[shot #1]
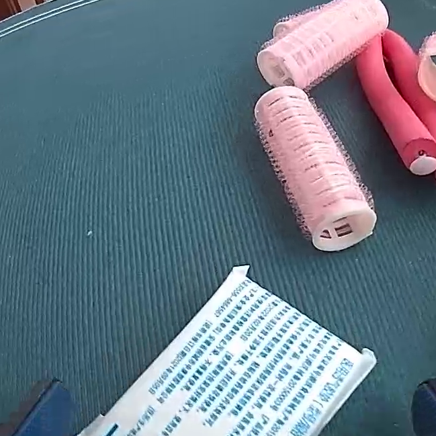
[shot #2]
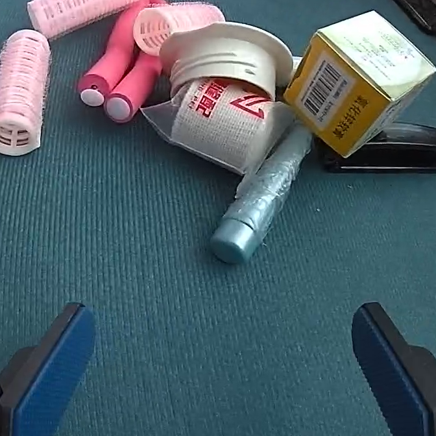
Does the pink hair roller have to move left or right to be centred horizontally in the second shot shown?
right
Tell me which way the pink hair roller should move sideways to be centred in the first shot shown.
left
